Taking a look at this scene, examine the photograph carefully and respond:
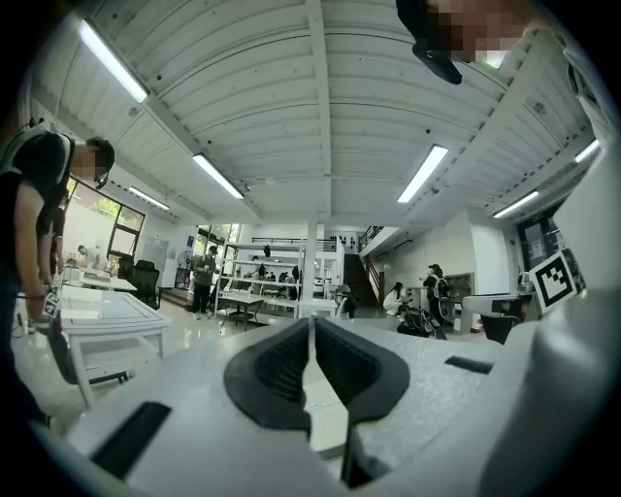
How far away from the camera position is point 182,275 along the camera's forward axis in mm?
4568

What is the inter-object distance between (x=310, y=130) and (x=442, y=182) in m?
2.565

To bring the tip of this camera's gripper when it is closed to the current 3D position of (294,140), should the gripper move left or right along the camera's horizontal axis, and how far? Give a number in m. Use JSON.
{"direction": "left", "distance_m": 0.255}

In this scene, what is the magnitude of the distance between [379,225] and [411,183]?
204.8cm

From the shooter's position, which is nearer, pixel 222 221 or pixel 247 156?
pixel 247 156

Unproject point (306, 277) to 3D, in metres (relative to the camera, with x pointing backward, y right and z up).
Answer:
(-3.512, -0.150, -0.704)

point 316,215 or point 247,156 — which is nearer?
point 247,156

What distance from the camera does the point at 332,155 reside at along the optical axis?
2017 millimetres

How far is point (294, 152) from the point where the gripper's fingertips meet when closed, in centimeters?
242.9

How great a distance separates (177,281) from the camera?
4.296m

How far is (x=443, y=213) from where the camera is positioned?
121.81 inches

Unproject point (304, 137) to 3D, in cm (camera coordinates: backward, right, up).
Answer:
(-171.7, -11.0, 150.5)

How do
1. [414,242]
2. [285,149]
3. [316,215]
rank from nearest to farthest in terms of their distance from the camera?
[285,149] → [316,215] → [414,242]

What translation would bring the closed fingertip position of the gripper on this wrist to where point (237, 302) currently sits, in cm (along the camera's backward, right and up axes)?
(-221.3, -131.9, -89.7)

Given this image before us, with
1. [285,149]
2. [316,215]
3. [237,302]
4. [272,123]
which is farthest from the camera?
[316,215]

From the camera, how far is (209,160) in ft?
5.333

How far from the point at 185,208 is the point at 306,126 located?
3946mm

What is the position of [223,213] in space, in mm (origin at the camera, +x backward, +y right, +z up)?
(-4191, -2811, 1115)

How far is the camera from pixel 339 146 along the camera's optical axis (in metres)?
1.826

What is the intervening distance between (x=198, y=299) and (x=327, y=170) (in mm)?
4091

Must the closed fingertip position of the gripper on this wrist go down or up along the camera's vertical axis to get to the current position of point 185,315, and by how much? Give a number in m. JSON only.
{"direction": "down", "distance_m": 1.485}

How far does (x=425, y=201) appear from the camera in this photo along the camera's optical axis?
2.640 metres

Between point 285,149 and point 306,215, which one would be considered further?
point 306,215

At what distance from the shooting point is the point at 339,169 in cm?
230.2

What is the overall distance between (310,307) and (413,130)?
113.63 inches

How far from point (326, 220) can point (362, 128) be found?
2.547 meters

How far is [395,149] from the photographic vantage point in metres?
1.719
